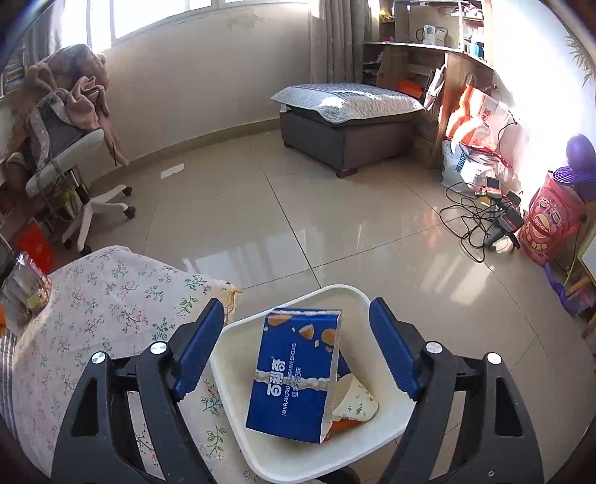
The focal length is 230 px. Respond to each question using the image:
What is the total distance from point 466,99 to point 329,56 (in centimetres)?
88.0

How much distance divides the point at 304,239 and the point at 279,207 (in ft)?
0.657

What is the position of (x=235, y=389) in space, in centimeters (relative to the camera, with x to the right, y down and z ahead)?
(-8.2, 19.2, 25.0)

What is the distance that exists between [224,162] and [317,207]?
2.332ft

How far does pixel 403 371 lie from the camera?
0.073 metres

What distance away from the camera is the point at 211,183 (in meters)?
1.079

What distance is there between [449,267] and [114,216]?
5.145ft

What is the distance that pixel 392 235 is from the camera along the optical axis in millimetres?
742

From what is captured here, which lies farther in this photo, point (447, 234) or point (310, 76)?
point (310, 76)

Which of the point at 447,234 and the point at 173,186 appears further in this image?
the point at 173,186

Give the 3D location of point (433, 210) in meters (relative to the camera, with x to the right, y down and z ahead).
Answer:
(0.557, -0.134, 0.825)

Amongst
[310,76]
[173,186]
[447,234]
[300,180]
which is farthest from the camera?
[310,76]

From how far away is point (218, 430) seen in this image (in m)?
0.182

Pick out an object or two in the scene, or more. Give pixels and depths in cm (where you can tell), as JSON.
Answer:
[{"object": "white bin", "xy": [257, 439]}, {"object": "orange scrap", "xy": [345, 424], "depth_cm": 31.5}, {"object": "blue biscuit box", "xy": [294, 371]}, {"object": "floral paper cup", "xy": [354, 401]}]

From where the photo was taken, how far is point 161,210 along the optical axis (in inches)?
37.95

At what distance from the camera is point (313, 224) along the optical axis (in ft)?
2.647

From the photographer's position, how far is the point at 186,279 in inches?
13.58

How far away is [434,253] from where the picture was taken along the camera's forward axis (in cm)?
67.2
